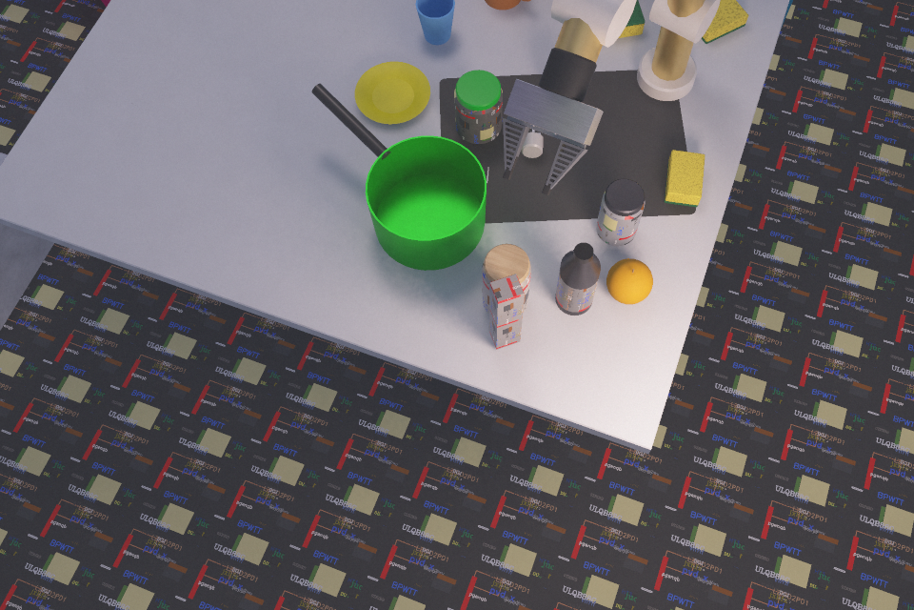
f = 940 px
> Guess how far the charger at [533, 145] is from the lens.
About 1.66 m.
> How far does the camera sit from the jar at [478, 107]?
About 1.61 m.
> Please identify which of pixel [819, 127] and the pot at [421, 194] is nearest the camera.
The pot at [421, 194].
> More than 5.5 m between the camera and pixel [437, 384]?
Nope.
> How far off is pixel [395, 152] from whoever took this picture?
About 1.60 m.
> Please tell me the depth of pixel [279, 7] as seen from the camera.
About 1.85 m.
